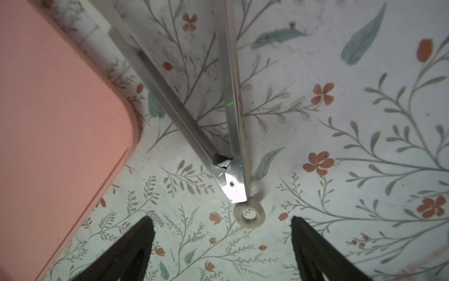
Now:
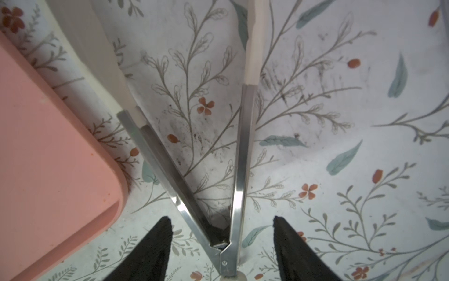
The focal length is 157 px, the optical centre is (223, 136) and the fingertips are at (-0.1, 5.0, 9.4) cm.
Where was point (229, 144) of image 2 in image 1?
[219, 57]
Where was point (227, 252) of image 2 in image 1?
[232, 170]
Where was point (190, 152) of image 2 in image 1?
[184, 76]
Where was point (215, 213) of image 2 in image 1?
[220, 140]
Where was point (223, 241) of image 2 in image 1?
[227, 159]
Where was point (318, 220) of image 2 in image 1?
[345, 132]
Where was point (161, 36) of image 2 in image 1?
out of view
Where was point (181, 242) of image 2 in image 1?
[194, 179]
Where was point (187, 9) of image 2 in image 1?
out of view
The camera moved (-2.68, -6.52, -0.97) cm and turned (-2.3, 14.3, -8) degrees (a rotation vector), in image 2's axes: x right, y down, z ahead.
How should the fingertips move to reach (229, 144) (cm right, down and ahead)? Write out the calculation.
Same point in image 1: (219, 57)
Lens distortion: small
With the camera's turn undone = (219, 57) rotated by (2.3, -14.3, 8) degrees = (191, 44)
Parallax in y = 44 - 144 = -100 px
Pixels from centre = 44 - 136 = -92 px
Depth = (focal length * move down - pixels from centre * move ahead) / parallax = (157 * (-6.52) - (-92) * (-0.97)) / (-100) = (-1023.64 - 89.24) / (-100) = -1112.88 / (-100) = 11.1 cm
Right of the camera = (x - centre x) * depth / focal length = (229 - 223) * 11.1 / 157 = 0.4 cm
Down from the camera = (y - centre y) * depth / focal length = (144 - 136) * 11.1 / 157 = 0.6 cm
Offset = (right, down, depth) - fingertips = (0.4, 0.6, 11.1) - (-0.1, 5.0, 9.4) = (0.5, -4.4, 1.7) cm
If I closed now, would that point be between the fingertips? no
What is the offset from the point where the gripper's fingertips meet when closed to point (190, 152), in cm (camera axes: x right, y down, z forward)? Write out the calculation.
Same point in image 1: (184, 76)
Lens distortion: small
With the camera's turn undone = (184, 76) rotated by (2.3, -14.3, 8) degrees = (148, 54)
Parallax in y = 54 - 152 = -98 px
Pixels from centre = 54 - 136 = -82 px
Depth = (focal length * move down - pixels from centre * move ahead) / parallax = (157 * (-6.52) - (-82) * (-0.97)) / (-98) = (-1023.64 - 79.54) / (-98) = -1103.18 / (-98) = 11.3 cm
Right of the camera = (x - centre x) * depth / focal length = (190 - 223) * 11.3 / 157 = -2.4 cm
Down from the camera = (y - centre y) * depth / focal length = (152 - 136) * 11.3 / 157 = 1.2 cm
Offset = (right, down, depth) - fingertips = (-2.4, 1.2, 11.3) - (-0.1, 5.0, 9.4) = (-2.3, -3.8, 1.9) cm
If I closed now, would that point be between the fingertips? no
